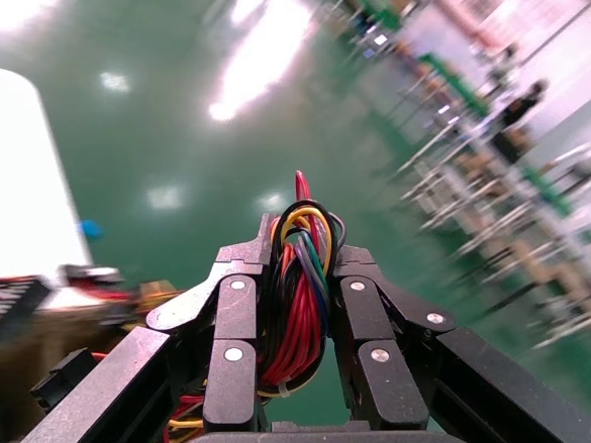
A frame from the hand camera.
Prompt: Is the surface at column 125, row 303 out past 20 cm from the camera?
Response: yes

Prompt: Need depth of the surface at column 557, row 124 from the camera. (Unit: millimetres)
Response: 5500

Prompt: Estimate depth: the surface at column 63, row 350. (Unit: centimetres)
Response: 32

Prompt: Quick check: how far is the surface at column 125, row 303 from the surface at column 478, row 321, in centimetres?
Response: 314

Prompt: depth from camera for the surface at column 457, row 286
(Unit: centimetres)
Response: 327

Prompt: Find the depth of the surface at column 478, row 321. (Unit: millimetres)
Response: 3098

